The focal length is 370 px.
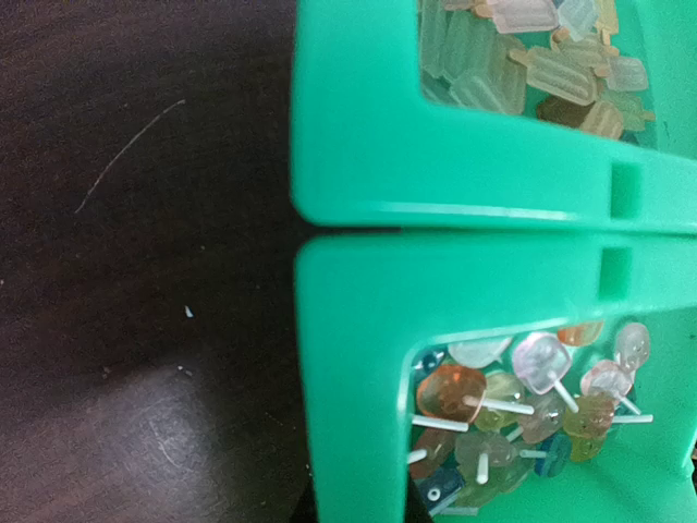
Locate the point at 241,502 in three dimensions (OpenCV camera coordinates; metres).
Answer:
(-0.054, 0.107, 0.142)

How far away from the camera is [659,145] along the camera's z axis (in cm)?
10.9

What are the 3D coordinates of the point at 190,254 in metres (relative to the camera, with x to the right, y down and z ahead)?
(-0.060, -0.007, 0.122)

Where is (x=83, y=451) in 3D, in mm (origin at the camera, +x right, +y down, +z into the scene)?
(-105, 69, 102)

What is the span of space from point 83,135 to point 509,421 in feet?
0.59

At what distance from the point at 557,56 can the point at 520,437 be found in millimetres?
139

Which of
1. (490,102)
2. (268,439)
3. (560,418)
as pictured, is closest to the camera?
(490,102)

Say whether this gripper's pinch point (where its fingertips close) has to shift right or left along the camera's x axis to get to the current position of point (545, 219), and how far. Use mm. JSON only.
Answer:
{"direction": "right", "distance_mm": 23}

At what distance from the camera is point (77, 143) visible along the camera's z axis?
0.09m

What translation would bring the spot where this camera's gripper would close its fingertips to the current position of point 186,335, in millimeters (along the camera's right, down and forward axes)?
(-64, -30, 31)

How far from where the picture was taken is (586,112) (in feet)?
0.34

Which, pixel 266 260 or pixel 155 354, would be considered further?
pixel 266 260

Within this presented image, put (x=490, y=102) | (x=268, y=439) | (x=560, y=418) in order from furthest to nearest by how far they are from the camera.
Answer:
1. (x=268, y=439)
2. (x=560, y=418)
3. (x=490, y=102)

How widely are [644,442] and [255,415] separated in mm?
182

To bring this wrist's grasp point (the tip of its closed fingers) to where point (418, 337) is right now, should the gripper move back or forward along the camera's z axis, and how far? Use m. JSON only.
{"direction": "back", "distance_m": 0.049}

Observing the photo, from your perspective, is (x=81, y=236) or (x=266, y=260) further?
(x=266, y=260)

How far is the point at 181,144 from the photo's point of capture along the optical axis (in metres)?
0.12

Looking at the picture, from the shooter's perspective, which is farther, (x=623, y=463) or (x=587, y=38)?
(x=623, y=463)

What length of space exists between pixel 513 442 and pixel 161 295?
14.2cm

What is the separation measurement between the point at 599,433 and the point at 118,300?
0.656 feet

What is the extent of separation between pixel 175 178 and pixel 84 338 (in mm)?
66

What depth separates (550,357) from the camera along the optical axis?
114 mm

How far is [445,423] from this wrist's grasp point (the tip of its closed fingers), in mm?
33

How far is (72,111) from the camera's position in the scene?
0.298 ft

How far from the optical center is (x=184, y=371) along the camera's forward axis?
12.5 centimetres

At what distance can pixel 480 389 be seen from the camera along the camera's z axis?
11.4cm

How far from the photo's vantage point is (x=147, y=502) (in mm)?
117
